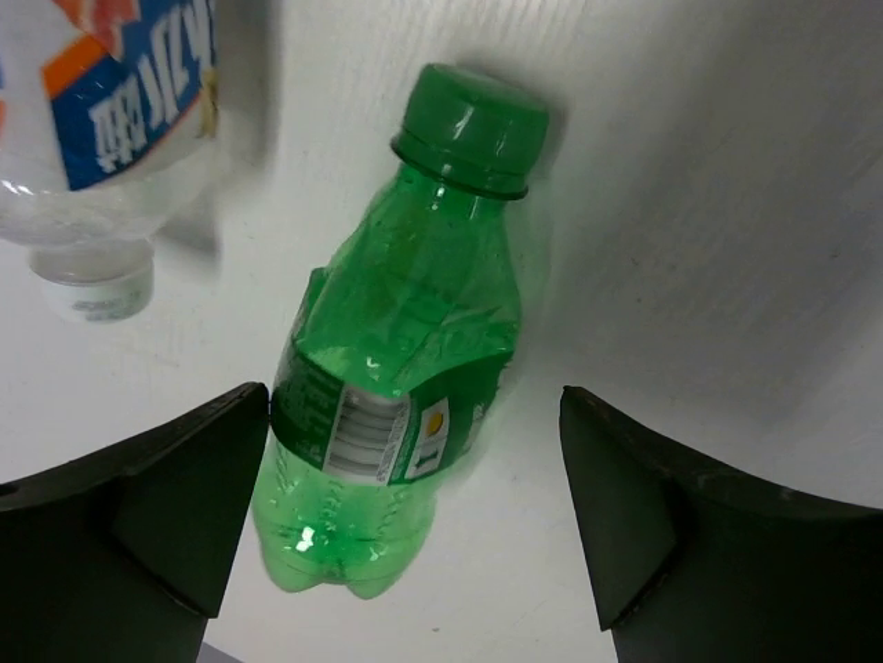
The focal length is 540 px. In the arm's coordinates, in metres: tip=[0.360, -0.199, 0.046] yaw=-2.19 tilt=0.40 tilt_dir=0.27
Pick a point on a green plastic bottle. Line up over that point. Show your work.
Green plastic bottle: pixel (403, 339)
Going straight down, the gripper lands at: (411, 397)
Error right in the image ≈ 0.004 m
Error up in the image ≈ 0.031 m
Image right, in the arm's axes = (cos(yaw), sin(yaw)) = (cos(-2.19), sin(-2.19)) = (-0.580, -0.814)
Image up, in the arm's axes = (-sin(yaw), cos(yaw)) = (0.814, -0.580)
Move = error right * image right + error up * image up = 0.004 * (-0.580, -0.814) + 0.031 * (0.814, -0.580) = (0.023, -0.021) m
Target = tip + move = (0.360, -0.199) + (0.023, -0.021) = (0.383, -0.220) m
Length of the move = sqrt(0.023^2 + (-0.021)^2) = 0.031 m
Already lined up (within 0.02 m)? 0.031 >= 0.02, so no
